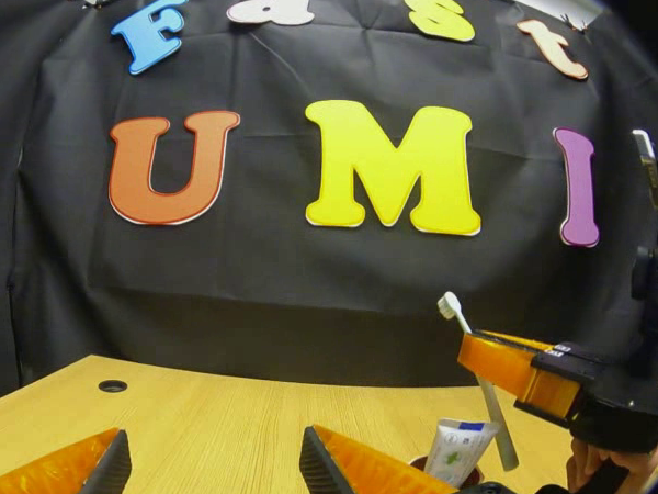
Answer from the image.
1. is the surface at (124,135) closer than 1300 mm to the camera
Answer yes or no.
yes
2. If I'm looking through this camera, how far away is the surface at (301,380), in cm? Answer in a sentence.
From where the picture was taken, the surface at (301,380) is about 66.8 cm away.
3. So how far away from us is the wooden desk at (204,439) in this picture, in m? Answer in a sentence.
The camera is separated from the wooden desk at (204,439) by 0.397 m.
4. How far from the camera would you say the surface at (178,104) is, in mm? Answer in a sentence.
In camera coordinates, the surface at (178,104) has a depth of 691 mm.
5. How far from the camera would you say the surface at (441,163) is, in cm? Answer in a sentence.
The estimated depth of the surface at (441,163) from the camera is 70.8 cm.
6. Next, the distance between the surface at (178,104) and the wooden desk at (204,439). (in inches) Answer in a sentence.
As the crow flies, the surface at (178,104) to the wooden desk at (204,439) is 30.0 in.
